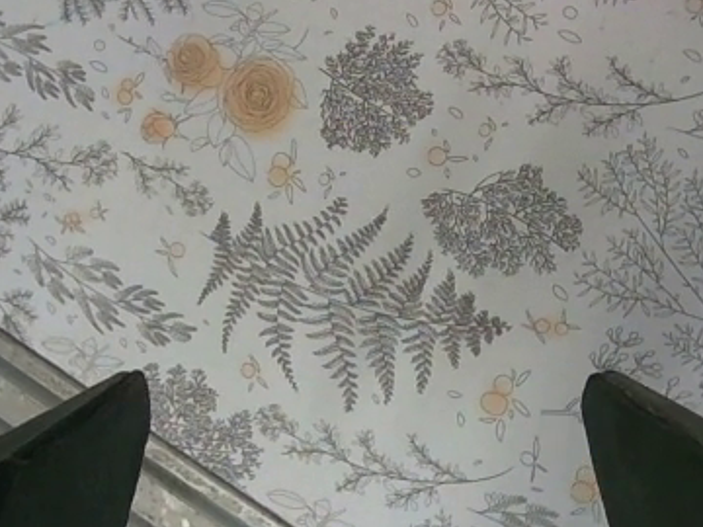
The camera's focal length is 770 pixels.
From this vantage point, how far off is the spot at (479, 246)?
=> 36.7 cm
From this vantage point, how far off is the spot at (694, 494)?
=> 9.7 cm
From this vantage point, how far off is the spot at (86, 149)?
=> 41.8 cm
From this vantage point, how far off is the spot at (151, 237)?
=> 40.7 cm
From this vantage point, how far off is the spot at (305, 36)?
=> 39.0 cm
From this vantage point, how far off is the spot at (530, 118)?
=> 36.3 cm
